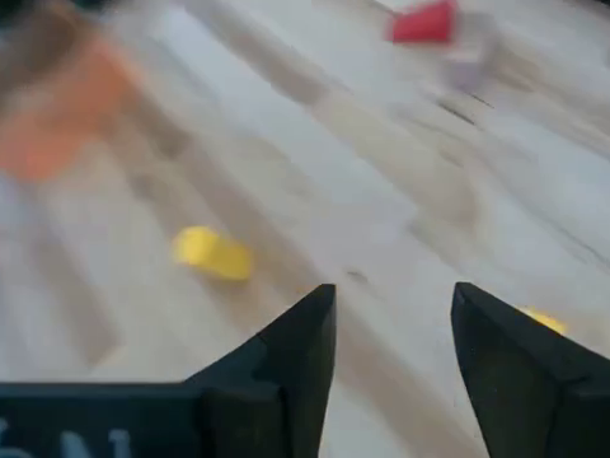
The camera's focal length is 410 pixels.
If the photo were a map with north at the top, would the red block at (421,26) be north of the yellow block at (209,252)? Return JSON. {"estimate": "yes"}
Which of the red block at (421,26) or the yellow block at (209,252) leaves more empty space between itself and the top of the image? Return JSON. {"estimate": "the yellow block"}
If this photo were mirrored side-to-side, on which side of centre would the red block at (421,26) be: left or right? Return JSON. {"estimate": "left"}
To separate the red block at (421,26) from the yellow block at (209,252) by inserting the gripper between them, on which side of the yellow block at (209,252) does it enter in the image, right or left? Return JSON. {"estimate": "right"}
